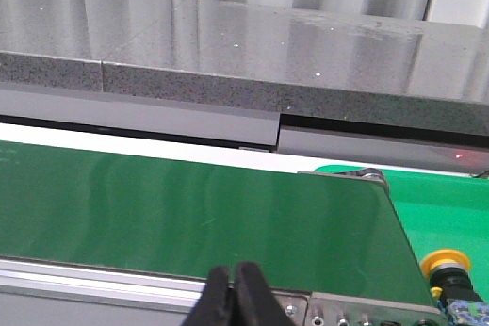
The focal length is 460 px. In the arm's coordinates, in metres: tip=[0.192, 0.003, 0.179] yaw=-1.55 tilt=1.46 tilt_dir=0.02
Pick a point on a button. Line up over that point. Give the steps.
Button: pixel (462, 302)
Spot straight below the gripper: below the picture
Error right in the picture ~ 0.165 m
Error up in the picture ~ 0.165 m
Picture right, in the arm's axes = (cos(yaw), sin(yaw)) = (cos(-1.55), sin(-1.55)) = (0.021, -1.000)
Picture up, in the arm's axes = (-sin(yaw), cos(yaw)) = (1.000, 0.021)
Move = error right * picture right + error up * picture up = 0.165 * (0.021, -1.000) + 0.165 * (1.000, 0.021) = (0.168, -0.162) m
Target = tip + move = (0.192, 0.003) + (0.168, -0.162) = (0.360, -0.159) m
Distance to move = sqrt(0.168**2 + (-0.162)**2) = 0.233 m
Lined up to begin with (within 0.02 m)? 0.233 >= 0.02, so no
